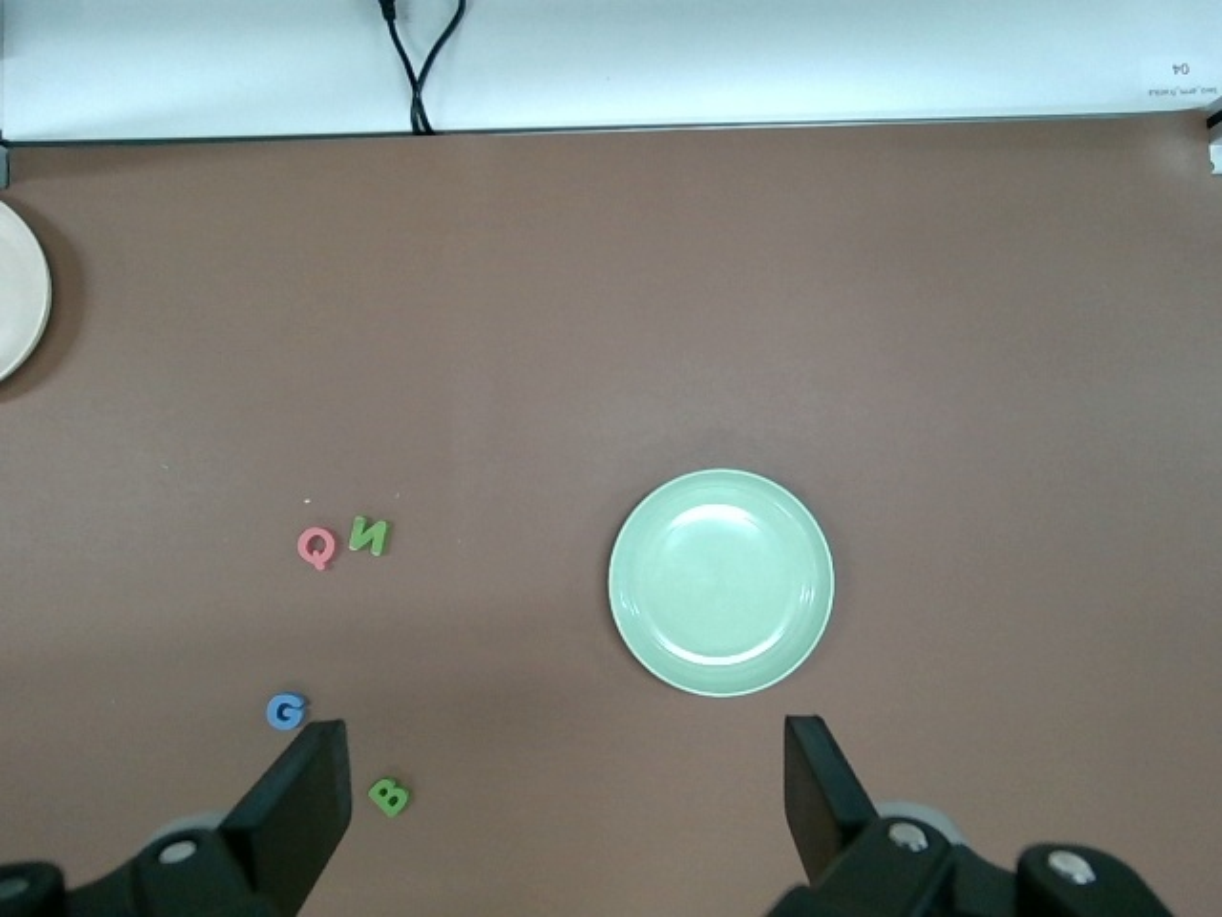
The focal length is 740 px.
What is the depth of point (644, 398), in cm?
68.2
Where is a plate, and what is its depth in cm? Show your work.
Position in the image: (722, 581)
Endpoints: (721, 470), (721, 696)
Apparent span = 696 - 470 = 226 px
Real span ≈ 19.7 cm
Distance = focal length * real span / apparent span = 740 * 19.7 / 226 = 64.5 cm
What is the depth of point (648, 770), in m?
0.657
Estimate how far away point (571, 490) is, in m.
0.675
